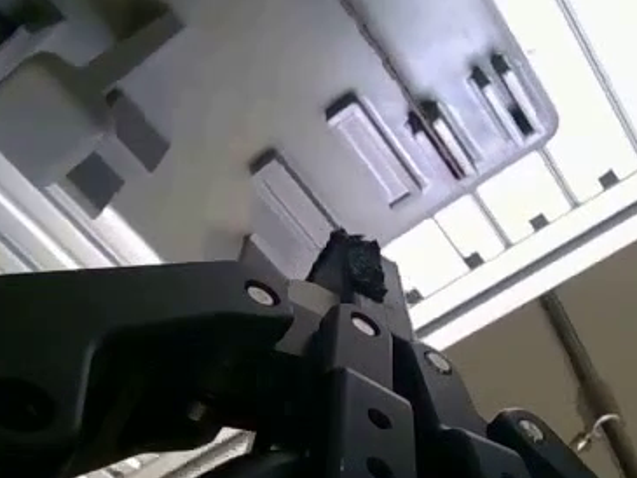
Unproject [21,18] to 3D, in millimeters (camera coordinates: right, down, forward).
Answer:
(-128, -95, 311)

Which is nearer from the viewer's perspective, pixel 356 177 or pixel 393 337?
pixel 393 337

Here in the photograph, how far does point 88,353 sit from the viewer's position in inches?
3.13

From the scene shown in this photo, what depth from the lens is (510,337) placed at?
53.83 inches

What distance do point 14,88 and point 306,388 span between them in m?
0.139

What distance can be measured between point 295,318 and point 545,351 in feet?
4.479

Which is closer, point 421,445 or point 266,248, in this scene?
point 421,445

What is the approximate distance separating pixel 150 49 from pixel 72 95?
7.9cm

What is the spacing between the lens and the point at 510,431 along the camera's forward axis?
0.107 meters

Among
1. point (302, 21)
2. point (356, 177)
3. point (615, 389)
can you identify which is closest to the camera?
point (302, 21)

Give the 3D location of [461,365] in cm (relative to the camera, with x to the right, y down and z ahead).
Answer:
(29.6, 26.2, 140.2)

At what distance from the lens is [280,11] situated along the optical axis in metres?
0.315

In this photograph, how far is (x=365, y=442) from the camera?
3.26 inches

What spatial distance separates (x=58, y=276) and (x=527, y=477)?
0.224 feet

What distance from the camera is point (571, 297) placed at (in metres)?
1.318

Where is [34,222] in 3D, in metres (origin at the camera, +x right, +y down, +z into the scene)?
(-0.152, -0.008, 0.375)

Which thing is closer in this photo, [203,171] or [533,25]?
[533,25]

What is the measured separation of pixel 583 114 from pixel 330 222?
0.134 meters

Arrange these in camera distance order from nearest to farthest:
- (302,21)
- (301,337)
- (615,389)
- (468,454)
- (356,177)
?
(468,454) < (301,337) < (302,21) < (356,177) < (615,389)

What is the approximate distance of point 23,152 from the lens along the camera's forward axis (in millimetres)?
203

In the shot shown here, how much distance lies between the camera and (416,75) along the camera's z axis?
12.76 inches

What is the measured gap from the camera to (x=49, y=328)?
3.14 inches

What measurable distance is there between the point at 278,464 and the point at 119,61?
0.190 m
